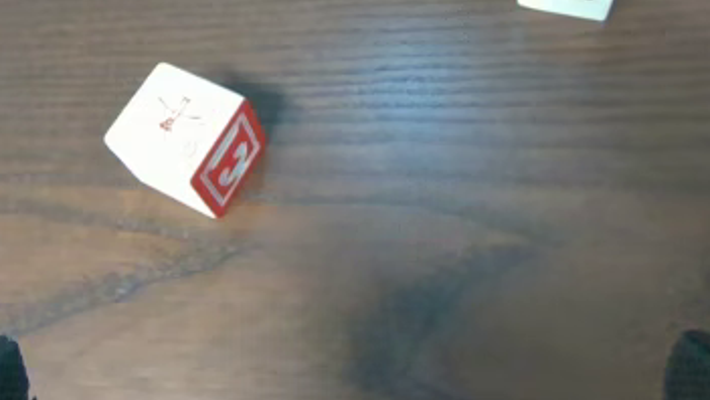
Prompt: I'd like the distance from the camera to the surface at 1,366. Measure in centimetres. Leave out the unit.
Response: 9.0

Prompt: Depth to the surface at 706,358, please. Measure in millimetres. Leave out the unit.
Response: 89

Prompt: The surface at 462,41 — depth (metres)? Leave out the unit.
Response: 0.216

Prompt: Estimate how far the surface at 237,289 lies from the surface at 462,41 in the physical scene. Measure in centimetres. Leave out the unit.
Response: 10.8

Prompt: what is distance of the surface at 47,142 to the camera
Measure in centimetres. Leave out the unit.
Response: 21.7

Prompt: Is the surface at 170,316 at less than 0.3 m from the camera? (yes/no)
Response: Yes.

